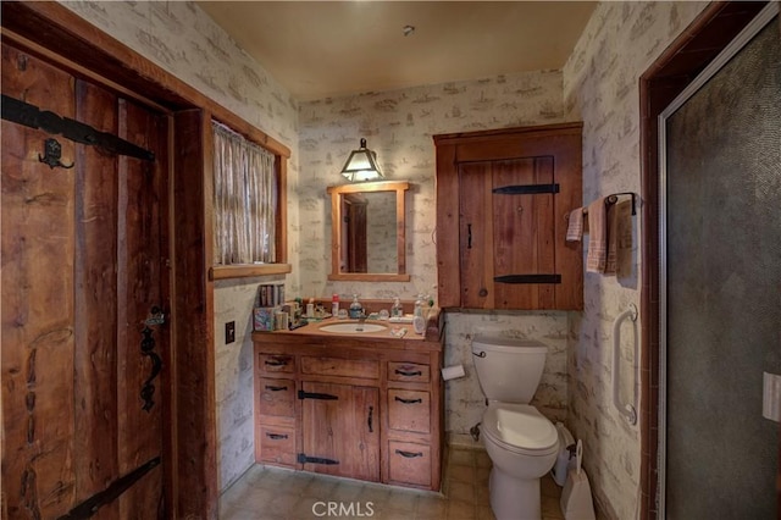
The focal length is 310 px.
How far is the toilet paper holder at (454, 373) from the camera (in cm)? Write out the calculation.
Opposite edges: (441, 375), (465, 370)
Real span ≈ 16.7 cm
Span in pixels = √((465 − 441)² + (375 − 370)²) = 25 px
Depth = focal length × real span / span in pixels = 310 × 16.7 / 25 = 207.1 cm
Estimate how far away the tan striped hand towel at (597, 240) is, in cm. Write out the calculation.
Opposite edges: (599, 198), (597, 273)
Real span ≈ 35.9 cm
Span in pixels = √((599 − 597)² + (273 − 198)²) = 75 px
Depth = focal length × real span / span in pixels = 310 × 35.9 / 75 = 148.4 cm
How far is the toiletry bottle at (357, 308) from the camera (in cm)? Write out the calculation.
Opposite edges: (355, 294), (355, 319)
Real span ≈ 19.5 cm
Span in pixels = 319 − 294 = 25 px
Depth = focal length × real span / span in pixels = 310 × 19.5 / 25 = 241.8 cm
